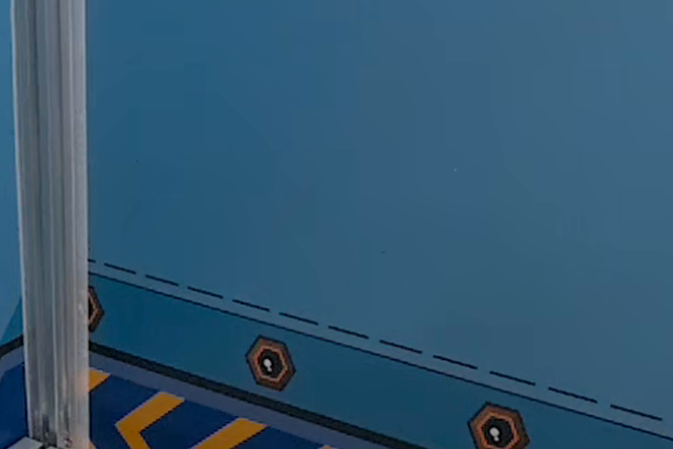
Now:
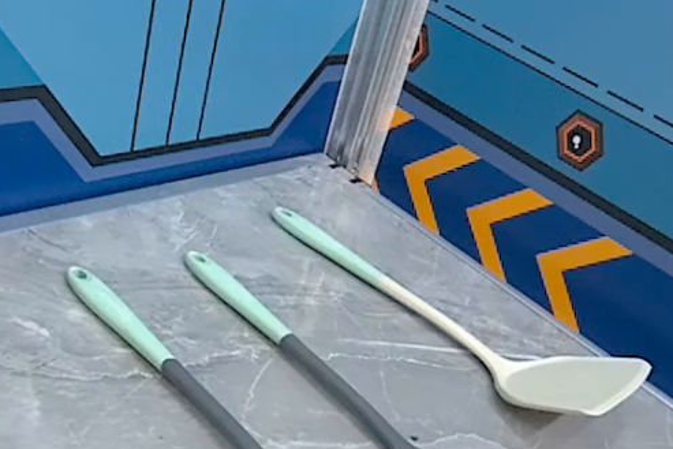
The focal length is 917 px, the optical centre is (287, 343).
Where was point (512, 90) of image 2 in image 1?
[193, 330]
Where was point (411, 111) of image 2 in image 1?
[104, 369]
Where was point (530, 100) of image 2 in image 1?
[212, 335]
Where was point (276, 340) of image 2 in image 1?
out of view
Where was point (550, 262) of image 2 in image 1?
out of view
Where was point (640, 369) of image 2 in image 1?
out of view
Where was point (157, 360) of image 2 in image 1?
out of view
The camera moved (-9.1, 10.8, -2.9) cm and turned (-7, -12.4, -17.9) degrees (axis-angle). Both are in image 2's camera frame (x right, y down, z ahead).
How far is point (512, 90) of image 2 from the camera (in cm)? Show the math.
Same point in image 1: (193, 330)
Lens distortion: small, but non-square pixels can throw off triangulation
Estimated depth ≈ 82.9 cm
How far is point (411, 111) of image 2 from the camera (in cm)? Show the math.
Same point in image 1: (104, 369)
Lens distortion: small, but non-square pixels can throw off triangulation
Estimated depth ≈ 91.2 cm
